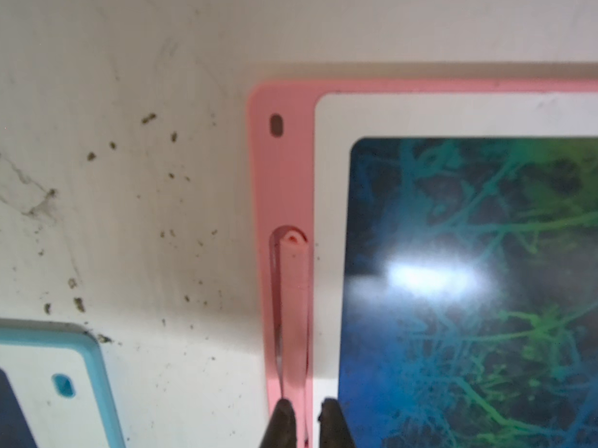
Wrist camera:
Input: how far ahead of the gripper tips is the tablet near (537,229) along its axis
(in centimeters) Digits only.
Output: 1.6
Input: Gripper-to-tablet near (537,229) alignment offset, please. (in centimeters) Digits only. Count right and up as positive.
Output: [+6.1, +5.0]
